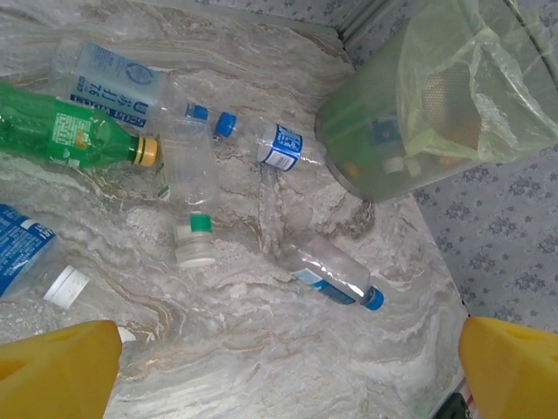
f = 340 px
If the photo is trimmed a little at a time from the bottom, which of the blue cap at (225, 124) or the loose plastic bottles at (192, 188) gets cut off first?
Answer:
the loose plastic bottles
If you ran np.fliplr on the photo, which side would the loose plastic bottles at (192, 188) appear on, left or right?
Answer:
right
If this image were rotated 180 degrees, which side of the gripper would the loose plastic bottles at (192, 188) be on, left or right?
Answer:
right
